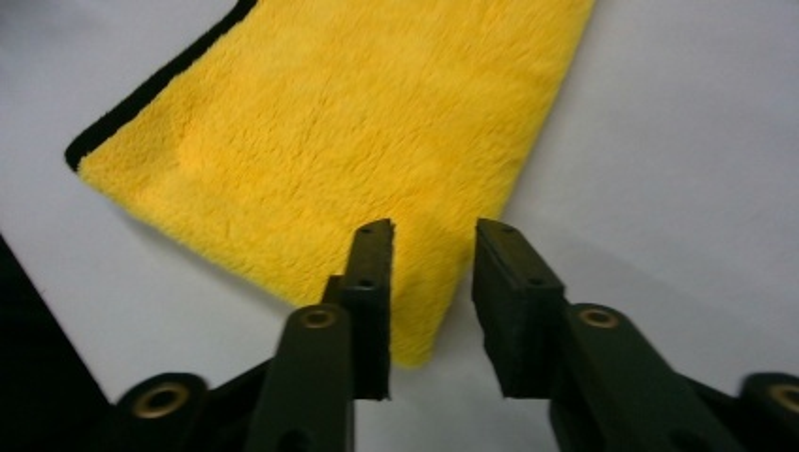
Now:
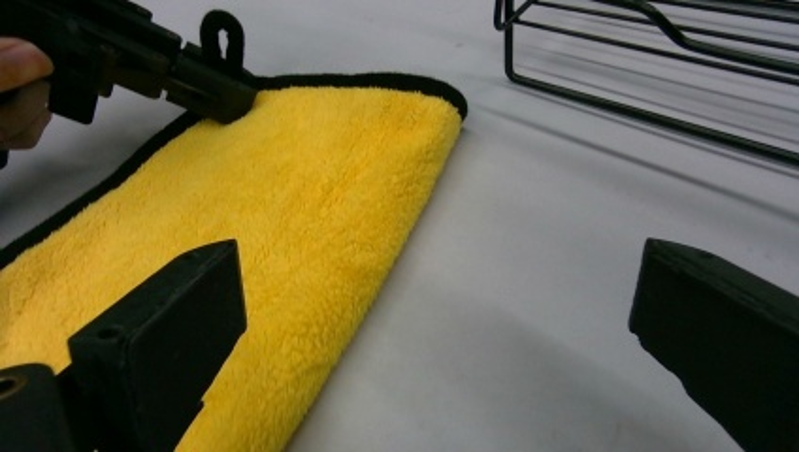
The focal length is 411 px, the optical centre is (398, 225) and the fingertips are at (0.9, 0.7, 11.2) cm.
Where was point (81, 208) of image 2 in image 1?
[214, 39]
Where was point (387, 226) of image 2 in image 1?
[560, 37]
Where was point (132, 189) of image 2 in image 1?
[258, 21]
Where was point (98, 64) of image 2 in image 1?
out of view
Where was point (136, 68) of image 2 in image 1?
out of view
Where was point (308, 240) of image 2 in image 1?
[474, 54]
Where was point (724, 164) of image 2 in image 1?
out of view
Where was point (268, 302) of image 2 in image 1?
[448, 110]
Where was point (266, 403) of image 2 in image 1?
[478, 189]
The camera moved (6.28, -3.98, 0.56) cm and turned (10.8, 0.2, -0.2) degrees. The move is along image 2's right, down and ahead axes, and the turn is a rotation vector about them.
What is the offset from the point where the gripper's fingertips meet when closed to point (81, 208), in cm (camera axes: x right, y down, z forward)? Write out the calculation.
In image 1: (214, 39)
Lens distortion: small
Without the rotation = (214, 39) rotated by (-10.8, -0.2, 0.2) degrees = (224, 125)
Parallax in x = 224 - 81 = 143 px
Pixels from centre = 224 - 398 = -174 px
Depth = (focal length * move right - pixels from centre * move ahead) / parallax = (411 * 6.28 - (-174) * 0.56) / 143 = (2581.08 - (-97.44)) / 143 = 2678.52 / 143 = 18.7 cm
Right of the camera ~ -14.6 cm
Down from the camera ~ -0.8 cm
Offset = (right, down, depth) - fingertips = (-14.6, -0.8, 18.7) - (0.9, 0.7, 11.2) = (-15.5, -1.5, 7.5) cm
Would closing now pinch that exact spot? no
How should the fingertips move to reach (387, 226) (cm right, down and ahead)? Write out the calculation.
In image 1: (560, 37)
Lens distortion: small
Without the rotation = (560, 37) rotated by (-10.8, -0.2, 0.2) degrees = (549, 125)
Parallax in x = 549 - 387 = 162 px
Pixels from centre = 549 - 398 = 151 px
Depth = (focal length * move right - pixels from centre * move ahead) / parallax = (411 * 6.28 - 151 * 0.56) / 162 = (2581.08 - 84.56) / 162 = 2496.52 / 162 = 15.4 cm
Right of the camera = (x - centre x) * depth / focal length = (387 - 398) * 15.4 / 411 = -0.4 cm
Down from the camera = (y - centre y) * depth / focal length = (226 - 225) * 15.4 / 411 = 0.0 cm
Offset = (right, down, depth) - fingertips = (-0.4, 0.0, 15.4) - (0.9, 0.7, 11.2) = (-1.3, -0.7, 4.2) cm
Would closing now pinch that exact spot? no
